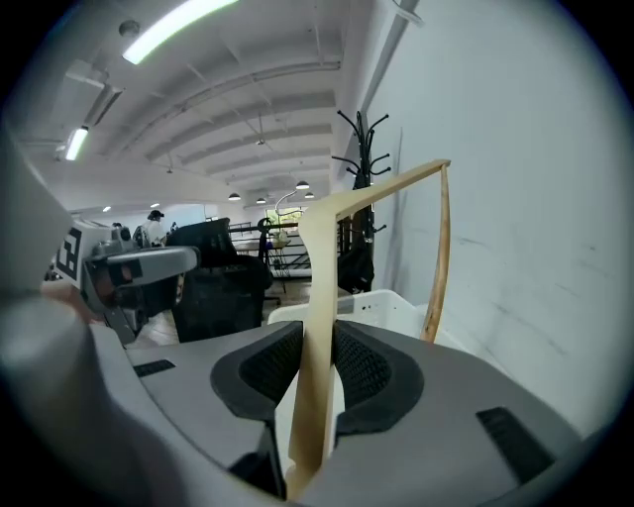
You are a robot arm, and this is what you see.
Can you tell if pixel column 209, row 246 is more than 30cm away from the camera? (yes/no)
yes
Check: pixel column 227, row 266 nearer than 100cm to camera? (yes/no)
yes
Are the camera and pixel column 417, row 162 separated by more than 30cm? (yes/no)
yes
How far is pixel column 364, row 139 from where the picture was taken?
71.7cm
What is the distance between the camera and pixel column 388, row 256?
105.8cm
